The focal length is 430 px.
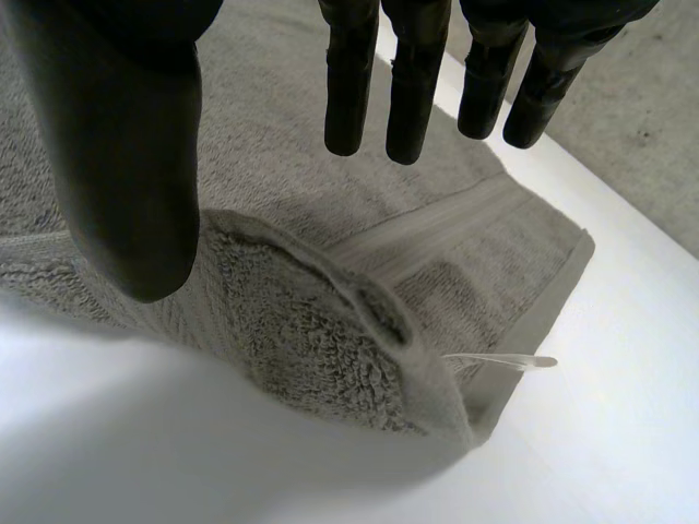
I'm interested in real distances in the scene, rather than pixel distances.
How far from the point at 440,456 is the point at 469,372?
0.178 feet

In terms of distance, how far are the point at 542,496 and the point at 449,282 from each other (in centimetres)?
12.7

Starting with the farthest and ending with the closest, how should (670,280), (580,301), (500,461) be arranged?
(670,280)
(580,301)
(500,461)

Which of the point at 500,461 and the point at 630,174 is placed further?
the point at 630,174

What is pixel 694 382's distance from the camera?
0.33 metres

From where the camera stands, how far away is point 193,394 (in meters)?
0.17

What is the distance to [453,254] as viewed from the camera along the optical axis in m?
0.30

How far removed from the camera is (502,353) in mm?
260

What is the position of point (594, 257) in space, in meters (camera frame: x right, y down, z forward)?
(0.234, -0.001, 0.402)

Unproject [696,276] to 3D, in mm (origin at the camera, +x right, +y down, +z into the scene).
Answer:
(419, 22, 510)

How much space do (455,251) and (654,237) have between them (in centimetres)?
39.6

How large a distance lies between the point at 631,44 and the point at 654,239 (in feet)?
0.85

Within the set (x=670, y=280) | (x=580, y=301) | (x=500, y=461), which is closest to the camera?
(x=500, y=461)

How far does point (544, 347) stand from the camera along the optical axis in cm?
27.9

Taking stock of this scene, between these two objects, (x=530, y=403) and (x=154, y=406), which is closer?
(x=154, y=406)

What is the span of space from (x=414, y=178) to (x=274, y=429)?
9.02 inches

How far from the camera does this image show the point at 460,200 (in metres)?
0.35

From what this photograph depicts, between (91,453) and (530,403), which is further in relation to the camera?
(530,403)

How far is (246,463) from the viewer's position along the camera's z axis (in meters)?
0.16

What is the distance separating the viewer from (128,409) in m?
0.16

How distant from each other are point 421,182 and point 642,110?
0.43 metres

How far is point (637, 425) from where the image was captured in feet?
0.88

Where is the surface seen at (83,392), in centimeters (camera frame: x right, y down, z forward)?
(-9.6, 4.9, 15.6)
